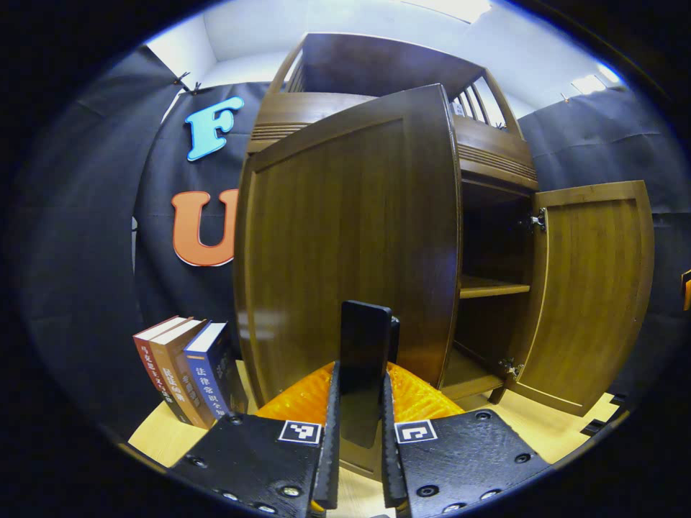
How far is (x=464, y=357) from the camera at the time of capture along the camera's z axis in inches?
20.93

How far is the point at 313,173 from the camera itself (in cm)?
20.4

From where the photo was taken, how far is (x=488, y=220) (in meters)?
0.49

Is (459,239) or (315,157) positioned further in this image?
(315,157)

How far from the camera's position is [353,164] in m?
0.18

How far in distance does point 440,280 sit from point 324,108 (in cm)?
32.5

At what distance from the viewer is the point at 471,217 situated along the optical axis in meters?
0.57

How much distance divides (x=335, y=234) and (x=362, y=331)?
0.10m

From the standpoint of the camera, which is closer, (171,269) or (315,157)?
(315,157)

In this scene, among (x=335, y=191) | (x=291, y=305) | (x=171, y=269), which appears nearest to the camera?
(x=335, y=191)

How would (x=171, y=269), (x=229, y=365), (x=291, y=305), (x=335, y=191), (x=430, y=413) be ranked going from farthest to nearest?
(x=171, y=269) > (x=229, y=365) > (x=291, y=305) > (x=335, y=191) > (x=430, y=413)

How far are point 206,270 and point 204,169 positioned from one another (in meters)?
0.41

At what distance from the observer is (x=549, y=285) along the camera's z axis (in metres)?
0.30

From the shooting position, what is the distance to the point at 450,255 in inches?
5.24

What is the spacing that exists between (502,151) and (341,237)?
0.38 metres

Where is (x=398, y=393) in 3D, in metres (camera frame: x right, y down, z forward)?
(0.025, 0.076, 0.094)

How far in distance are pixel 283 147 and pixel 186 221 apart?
64.3cm

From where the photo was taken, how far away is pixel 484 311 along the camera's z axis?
0.50 meters

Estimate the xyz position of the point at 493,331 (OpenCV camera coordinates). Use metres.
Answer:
(0.356, 0.200, 0.450)

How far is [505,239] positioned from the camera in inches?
16.93

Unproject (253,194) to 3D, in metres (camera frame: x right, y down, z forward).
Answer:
(-0.116, -0.091, 0.263)

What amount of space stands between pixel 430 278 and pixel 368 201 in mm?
81

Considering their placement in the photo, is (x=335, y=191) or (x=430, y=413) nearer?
(x=430, y=413)
